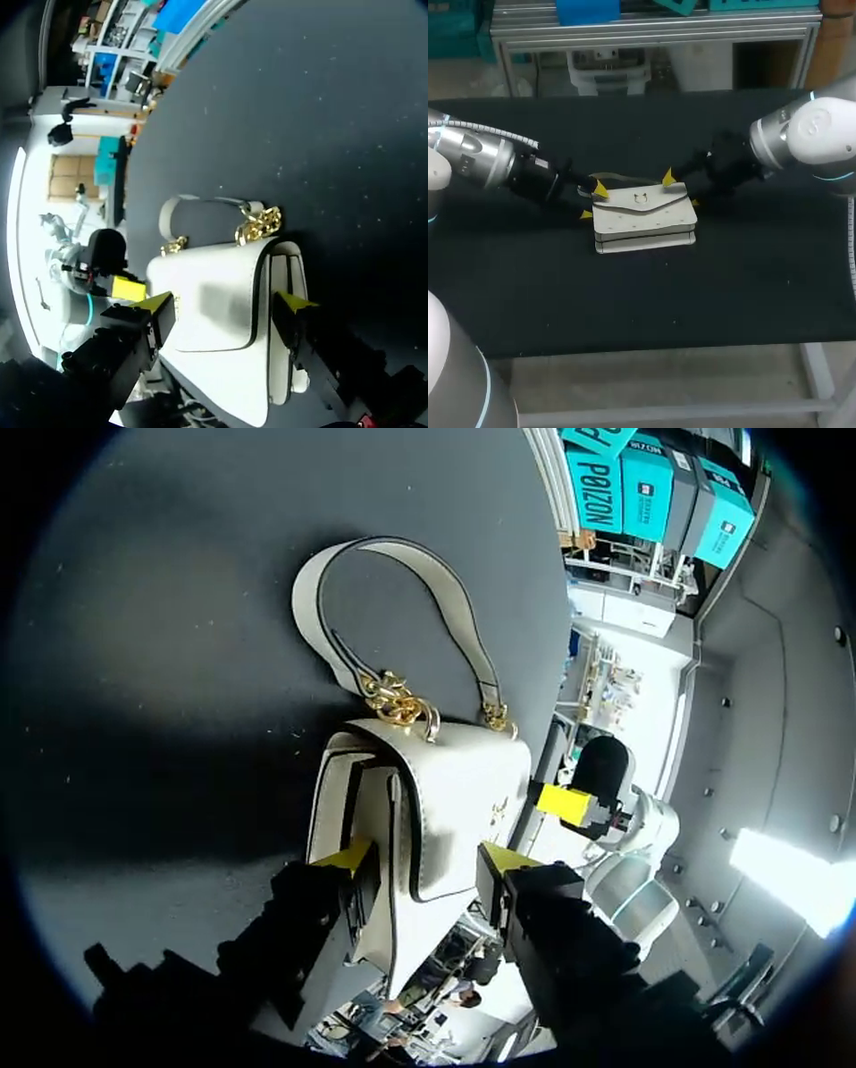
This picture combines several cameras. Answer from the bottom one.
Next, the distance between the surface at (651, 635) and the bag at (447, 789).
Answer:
5049 millimeters
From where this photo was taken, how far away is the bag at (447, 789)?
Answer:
119 millimeters
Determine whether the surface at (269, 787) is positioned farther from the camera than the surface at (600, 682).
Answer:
no
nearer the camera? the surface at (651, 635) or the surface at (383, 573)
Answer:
the surface at (383, 573)
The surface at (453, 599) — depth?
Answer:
141 millimeters
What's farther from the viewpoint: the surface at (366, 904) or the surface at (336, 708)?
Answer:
the surface at (336, 708)
